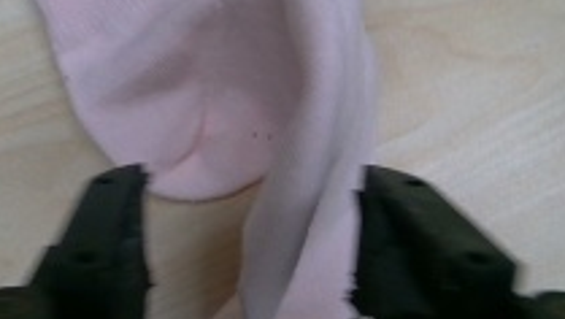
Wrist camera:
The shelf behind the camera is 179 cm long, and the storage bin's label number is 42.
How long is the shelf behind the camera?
179 cm
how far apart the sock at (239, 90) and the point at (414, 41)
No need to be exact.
5cm or so.
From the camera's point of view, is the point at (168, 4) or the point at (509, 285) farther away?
The point at (168, 4) is the more distant one.
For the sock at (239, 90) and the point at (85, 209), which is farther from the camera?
I think the sock at (239, 90).
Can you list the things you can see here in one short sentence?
I can see pale pink fabric that looks like a sock, a light wood-look surface and two black gripper fingers.
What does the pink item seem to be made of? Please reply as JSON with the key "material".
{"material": "soft knitted fabric"}
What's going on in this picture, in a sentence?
A gripper with two dark fingers is positioned over a folded piece of pale pink cloth, probably a sock, lying on a light wood-grain surface.
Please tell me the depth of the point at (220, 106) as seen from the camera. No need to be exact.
I'd say 15cm.
